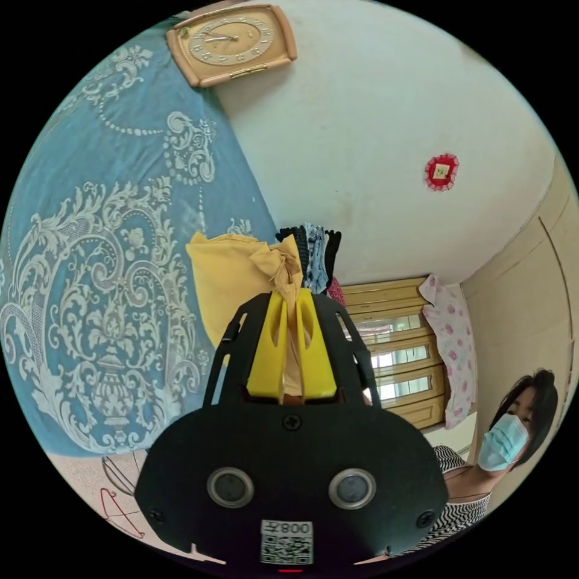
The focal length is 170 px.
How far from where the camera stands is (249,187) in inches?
34.74

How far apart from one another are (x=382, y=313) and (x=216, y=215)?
8.395 ft

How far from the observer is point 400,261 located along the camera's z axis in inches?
79.80

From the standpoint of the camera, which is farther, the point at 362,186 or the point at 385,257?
the point at 385,257

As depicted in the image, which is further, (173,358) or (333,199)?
(333,199)

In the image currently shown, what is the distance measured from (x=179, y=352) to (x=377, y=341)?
2.571 meters

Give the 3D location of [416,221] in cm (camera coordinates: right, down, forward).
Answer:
(123.6, -72.3, 130.5)

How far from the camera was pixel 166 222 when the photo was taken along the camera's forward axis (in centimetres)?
35.0

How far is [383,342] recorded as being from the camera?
2.274 m

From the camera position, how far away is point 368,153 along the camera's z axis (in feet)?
2.596

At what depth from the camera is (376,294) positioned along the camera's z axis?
2506 mm

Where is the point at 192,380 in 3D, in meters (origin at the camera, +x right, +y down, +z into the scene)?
(-0.277, 0.241, 0.393)

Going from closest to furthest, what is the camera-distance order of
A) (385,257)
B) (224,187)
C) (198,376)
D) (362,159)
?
1. (198,376)
2. (224,187)
3. (362,159)
4. (385,257)

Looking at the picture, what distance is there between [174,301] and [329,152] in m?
1.138

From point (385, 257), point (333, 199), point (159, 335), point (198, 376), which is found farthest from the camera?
point (385, 257)

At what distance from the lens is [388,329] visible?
2.324m

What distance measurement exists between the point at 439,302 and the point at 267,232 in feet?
9.342

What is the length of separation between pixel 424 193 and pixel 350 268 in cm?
133.7

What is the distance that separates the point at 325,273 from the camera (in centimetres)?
117.0

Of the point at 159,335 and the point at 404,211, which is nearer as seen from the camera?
the point at 159,335

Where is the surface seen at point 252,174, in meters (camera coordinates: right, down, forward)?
(-0.249, -0.775, 0.913)

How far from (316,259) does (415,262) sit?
5.979ft

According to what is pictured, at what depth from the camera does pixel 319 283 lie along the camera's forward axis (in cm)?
120.6
